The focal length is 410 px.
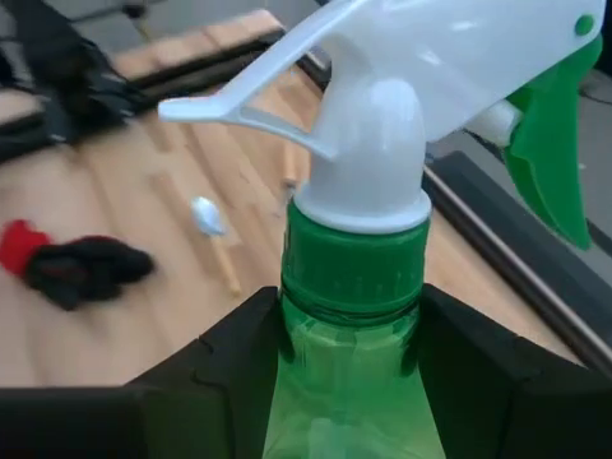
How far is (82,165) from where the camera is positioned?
2.037 ft

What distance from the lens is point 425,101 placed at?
7.9 cm

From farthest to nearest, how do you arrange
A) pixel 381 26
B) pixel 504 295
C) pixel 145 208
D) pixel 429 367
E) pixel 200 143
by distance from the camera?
pixel 200 143
pixel 145 208
pixel 504 295
pixel 429 367
pixel 381 26

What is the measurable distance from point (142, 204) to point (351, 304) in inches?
21.74

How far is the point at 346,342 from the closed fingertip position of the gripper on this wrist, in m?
0.026

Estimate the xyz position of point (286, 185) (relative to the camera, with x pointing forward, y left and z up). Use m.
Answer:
(0.595, 0.028, 0.063)

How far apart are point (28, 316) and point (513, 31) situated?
0.567 meters

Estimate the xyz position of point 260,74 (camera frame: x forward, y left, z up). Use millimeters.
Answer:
(71, 8, 26)

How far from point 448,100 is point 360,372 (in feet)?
0.189

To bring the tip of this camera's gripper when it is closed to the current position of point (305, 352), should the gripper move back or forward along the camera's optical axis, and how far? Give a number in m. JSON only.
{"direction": "back", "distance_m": 0.022}

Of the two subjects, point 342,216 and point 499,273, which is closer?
point 342,216

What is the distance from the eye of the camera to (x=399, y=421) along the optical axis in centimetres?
9.2

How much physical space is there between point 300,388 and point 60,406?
6.3 cm

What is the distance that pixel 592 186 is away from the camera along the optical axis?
170.6 cm

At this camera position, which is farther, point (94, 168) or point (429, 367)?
point (94, 168)

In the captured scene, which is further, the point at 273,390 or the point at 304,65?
the point at 304,65

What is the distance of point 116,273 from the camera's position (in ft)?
1.583

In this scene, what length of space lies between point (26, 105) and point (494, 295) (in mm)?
778

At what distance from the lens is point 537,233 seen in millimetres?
747

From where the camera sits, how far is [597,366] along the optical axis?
446 millimetres

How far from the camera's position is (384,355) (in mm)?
85

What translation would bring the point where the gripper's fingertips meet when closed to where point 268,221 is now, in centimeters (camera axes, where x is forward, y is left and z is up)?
(45.4, 6.2, 3.0)

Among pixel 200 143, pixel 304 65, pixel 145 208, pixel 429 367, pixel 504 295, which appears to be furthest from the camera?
pixel 304 65

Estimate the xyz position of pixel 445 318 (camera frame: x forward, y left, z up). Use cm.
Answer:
(8.4, -2.8, -1.8)

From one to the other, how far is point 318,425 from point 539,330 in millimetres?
478

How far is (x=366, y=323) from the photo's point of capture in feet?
0.273

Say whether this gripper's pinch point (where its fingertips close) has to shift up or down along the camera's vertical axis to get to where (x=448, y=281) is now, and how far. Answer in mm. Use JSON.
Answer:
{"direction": "down", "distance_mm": 45}
